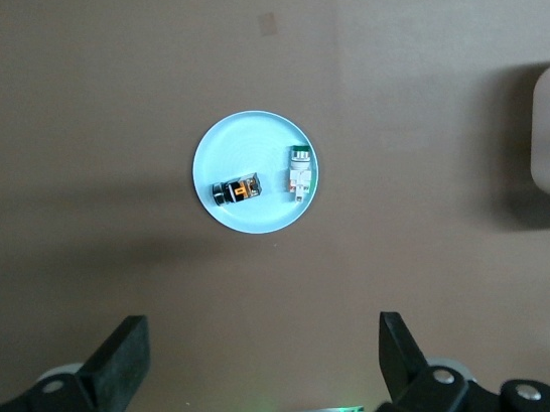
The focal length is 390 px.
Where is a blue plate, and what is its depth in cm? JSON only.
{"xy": [251, 142], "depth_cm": 58.2}
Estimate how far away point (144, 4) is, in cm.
54.5
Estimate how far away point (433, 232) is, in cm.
61.3
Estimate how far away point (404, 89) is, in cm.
57.0
